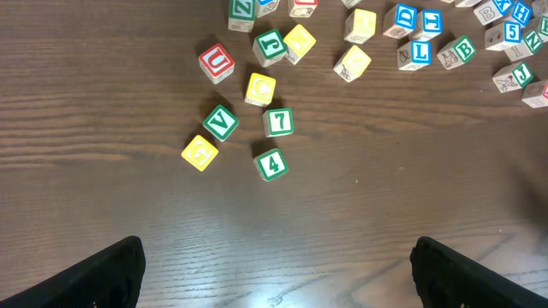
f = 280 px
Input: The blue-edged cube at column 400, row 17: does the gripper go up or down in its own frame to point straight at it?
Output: up
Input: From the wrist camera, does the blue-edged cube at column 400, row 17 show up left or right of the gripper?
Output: right
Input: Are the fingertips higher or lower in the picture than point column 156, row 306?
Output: higher
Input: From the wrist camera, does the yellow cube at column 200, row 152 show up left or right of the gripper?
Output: left
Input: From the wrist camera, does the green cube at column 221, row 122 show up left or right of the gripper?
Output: left
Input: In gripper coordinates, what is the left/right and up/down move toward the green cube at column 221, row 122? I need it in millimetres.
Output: left by 61, then down by 34
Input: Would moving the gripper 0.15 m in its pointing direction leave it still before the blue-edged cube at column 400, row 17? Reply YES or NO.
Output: YES
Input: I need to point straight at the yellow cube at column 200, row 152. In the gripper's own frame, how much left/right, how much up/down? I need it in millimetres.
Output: left by 83, then down by 62
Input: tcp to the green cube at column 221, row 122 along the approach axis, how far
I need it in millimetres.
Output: 227
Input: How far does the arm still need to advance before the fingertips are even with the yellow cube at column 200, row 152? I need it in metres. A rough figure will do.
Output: 0.21
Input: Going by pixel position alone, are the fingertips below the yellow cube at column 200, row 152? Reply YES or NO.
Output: YES
